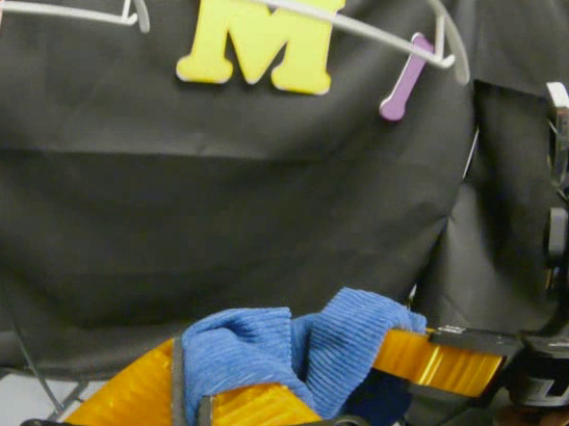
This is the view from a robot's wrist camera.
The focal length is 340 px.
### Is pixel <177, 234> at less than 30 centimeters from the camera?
nope

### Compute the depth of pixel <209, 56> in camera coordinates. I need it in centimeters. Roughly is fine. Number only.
52

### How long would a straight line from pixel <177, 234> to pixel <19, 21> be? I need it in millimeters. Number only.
589

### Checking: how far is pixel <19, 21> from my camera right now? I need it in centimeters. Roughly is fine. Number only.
32

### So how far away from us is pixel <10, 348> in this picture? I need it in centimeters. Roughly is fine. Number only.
67

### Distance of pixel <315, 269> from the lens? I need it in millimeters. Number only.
892

